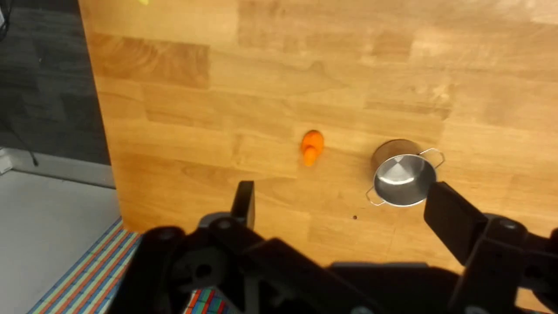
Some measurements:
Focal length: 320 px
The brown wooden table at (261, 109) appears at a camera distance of 22.1 inches.
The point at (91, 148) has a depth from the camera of 68.3 inches.
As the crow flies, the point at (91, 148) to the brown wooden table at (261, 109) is 60.3 inches.
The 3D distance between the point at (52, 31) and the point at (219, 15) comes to 55.2 inches.
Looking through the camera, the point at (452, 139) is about 20.6 inches away.
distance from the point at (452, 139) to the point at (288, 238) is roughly 14.4 inches
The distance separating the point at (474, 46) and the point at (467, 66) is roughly 1.1 inches.
